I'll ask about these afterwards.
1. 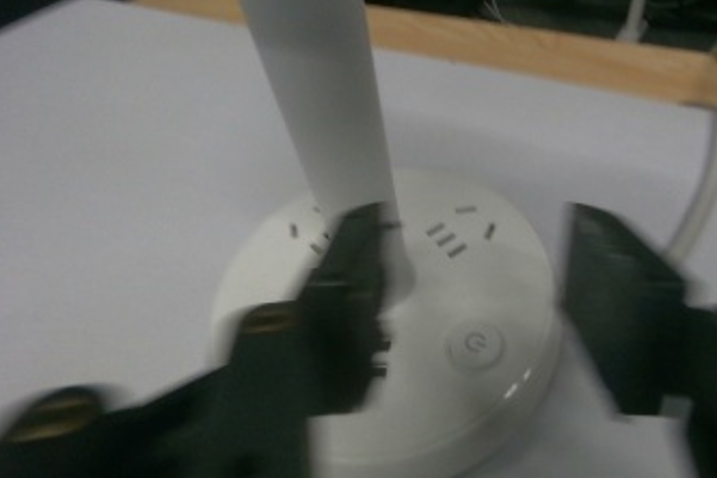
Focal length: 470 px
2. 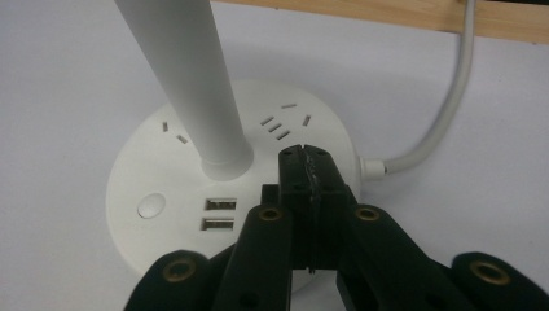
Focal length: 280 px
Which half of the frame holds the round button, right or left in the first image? right
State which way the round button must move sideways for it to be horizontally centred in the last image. right
